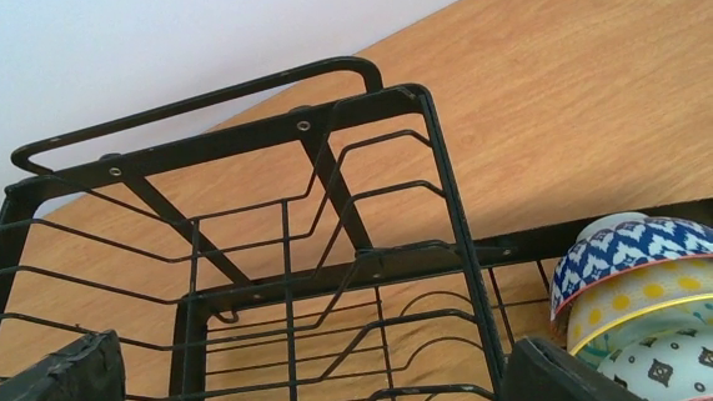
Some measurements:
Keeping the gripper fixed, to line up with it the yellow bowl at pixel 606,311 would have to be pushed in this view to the left.
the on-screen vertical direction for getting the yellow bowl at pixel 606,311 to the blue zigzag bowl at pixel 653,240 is up
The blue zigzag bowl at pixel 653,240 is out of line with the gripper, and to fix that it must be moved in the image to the left.
